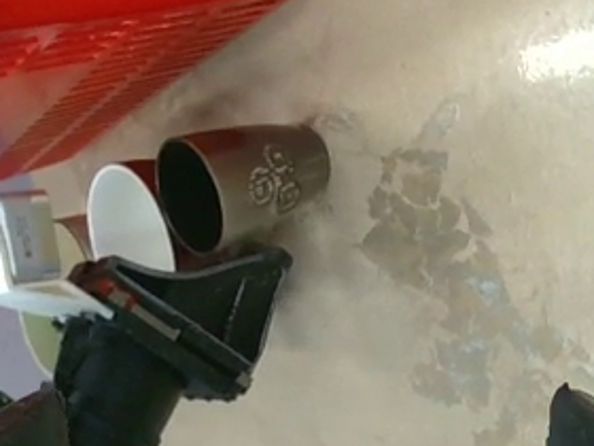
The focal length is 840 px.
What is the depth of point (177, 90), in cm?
60.3
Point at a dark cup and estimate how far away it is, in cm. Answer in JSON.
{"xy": [232, 183], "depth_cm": 43.8}
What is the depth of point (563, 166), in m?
0.376
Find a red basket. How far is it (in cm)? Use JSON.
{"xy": [1, 71], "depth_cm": 39.0}
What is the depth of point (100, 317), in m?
0.410
